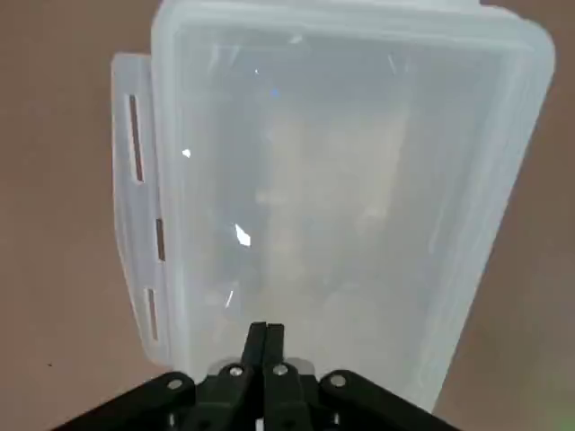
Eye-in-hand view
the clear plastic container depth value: 0.252 m.
